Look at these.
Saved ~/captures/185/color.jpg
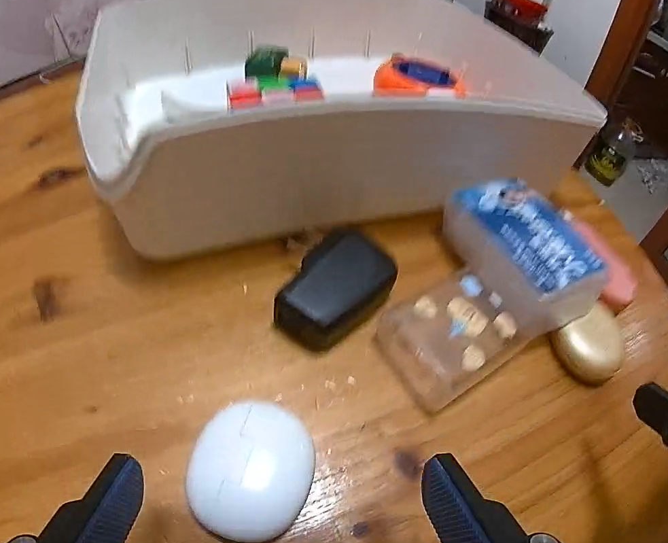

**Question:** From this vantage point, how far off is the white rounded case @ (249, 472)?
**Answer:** 12.8 cm.

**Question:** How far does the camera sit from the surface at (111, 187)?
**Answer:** Around 15.0 cm.

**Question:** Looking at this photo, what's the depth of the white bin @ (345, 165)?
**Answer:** The white bin @ (345, 165) sits about 19.0 cm away.

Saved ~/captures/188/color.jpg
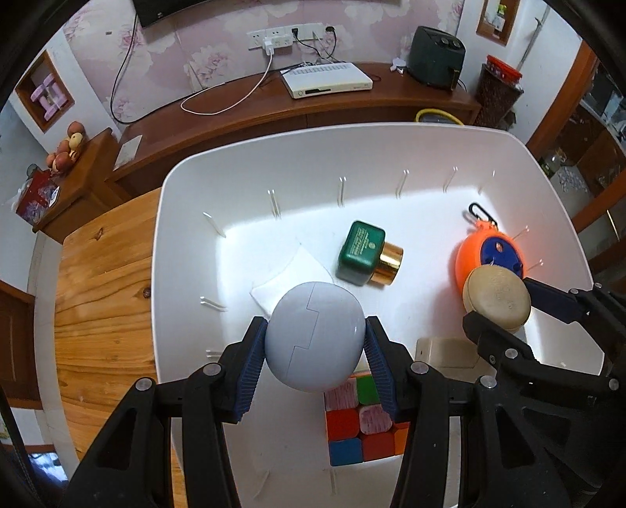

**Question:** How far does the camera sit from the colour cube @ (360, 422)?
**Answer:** 10.4 cm or so.

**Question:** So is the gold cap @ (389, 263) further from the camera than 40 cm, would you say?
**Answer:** no

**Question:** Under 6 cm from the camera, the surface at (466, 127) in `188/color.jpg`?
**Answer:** no

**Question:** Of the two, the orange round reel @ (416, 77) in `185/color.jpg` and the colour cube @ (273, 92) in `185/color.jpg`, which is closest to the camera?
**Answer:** The colour cube is in front.

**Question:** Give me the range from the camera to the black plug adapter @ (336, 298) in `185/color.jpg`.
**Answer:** It's roughly 17.8 cm from the lens.

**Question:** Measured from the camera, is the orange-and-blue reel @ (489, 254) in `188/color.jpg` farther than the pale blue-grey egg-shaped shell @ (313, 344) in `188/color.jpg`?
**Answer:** yes

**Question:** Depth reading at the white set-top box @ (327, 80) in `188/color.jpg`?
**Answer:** That's 70.9 cm.

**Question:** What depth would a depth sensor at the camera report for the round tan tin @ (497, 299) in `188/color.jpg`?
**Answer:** It's about 11.3 cm away.

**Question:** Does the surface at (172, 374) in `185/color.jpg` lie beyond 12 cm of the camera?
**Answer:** yes

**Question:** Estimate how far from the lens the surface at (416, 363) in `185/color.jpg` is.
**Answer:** Approximately 16.7 cm.

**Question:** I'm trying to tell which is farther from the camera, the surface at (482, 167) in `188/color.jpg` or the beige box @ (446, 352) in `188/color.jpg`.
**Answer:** The surface at (482, 167) in `188/color.jpg`, I'd say.

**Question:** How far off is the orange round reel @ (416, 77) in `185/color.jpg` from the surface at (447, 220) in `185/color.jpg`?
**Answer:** 14.3 cm

